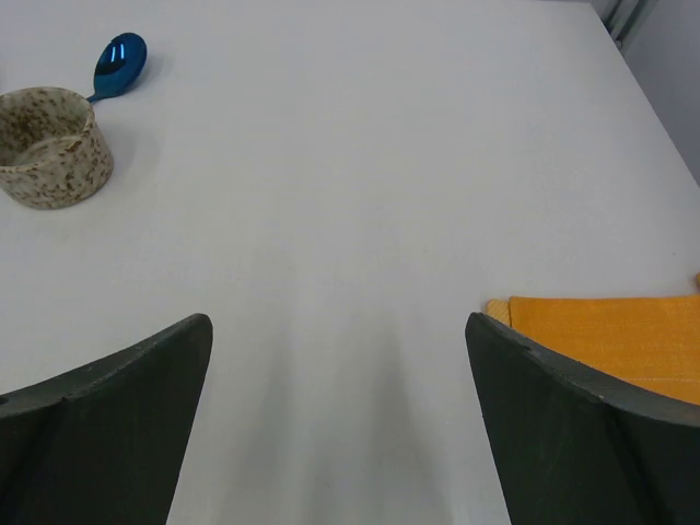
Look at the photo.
Distance from the claw tips to the speckled cup located at column 57, row 161 is estimated at 210 mm.
